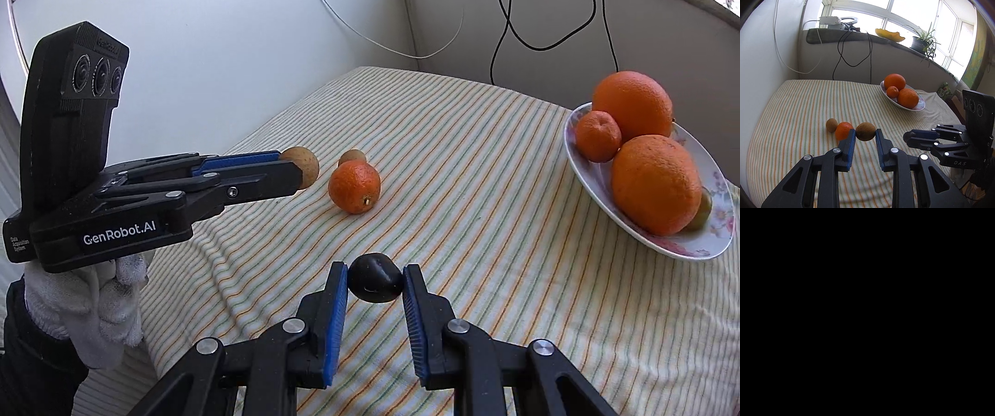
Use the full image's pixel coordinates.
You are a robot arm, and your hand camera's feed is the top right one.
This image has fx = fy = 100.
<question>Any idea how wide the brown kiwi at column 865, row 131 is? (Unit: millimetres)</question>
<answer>25 mm.</answer>
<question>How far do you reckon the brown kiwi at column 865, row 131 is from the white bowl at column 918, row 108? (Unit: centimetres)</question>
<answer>24.7 cm.</answer>
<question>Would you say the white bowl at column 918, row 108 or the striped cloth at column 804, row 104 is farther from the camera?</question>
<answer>The white bowl.</answer>
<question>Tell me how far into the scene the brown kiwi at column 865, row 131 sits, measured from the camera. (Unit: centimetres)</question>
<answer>11.6 cm.</answer>
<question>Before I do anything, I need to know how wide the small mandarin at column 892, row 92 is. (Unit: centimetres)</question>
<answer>3.9 cm.</answer>
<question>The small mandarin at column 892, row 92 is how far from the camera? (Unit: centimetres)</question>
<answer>27.6 cm.</answer>
